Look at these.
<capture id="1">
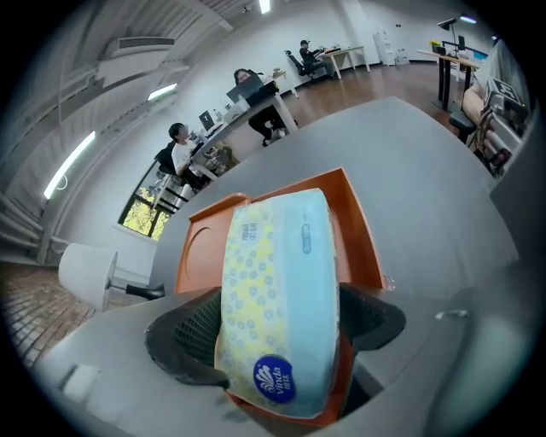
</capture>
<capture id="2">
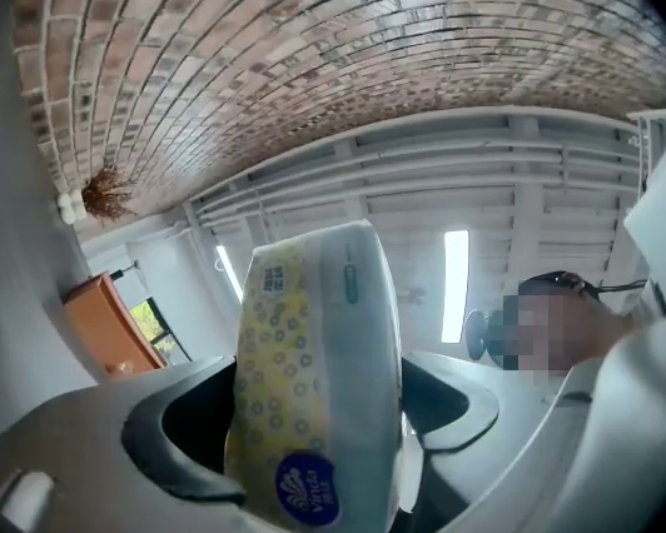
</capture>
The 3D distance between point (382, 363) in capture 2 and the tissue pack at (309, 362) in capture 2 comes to 32 mm.
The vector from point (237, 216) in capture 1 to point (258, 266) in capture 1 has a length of 40 mm.
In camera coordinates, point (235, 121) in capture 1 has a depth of 967 mm.
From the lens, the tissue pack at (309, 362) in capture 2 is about 80 mm away.
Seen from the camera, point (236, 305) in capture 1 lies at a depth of 65 mm.
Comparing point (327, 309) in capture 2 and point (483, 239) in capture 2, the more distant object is point (483, 239) in capture 2.
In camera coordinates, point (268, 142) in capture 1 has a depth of 1908 mm.
